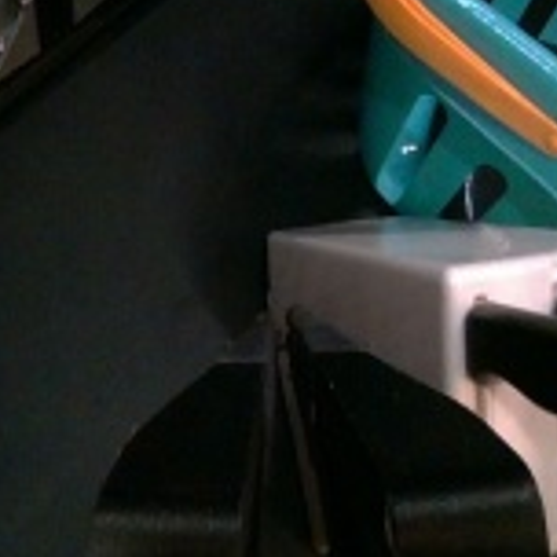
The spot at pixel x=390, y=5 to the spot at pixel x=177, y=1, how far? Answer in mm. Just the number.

168

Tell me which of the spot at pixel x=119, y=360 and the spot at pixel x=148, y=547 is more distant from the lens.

spot at pixel x=119, y=360

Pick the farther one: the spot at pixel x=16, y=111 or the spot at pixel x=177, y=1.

spot at pixel x=177, y=1

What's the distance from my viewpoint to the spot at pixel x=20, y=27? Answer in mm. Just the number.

266

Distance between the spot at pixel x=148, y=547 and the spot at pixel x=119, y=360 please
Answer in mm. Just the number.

195

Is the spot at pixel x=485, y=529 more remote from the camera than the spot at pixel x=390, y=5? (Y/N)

N.

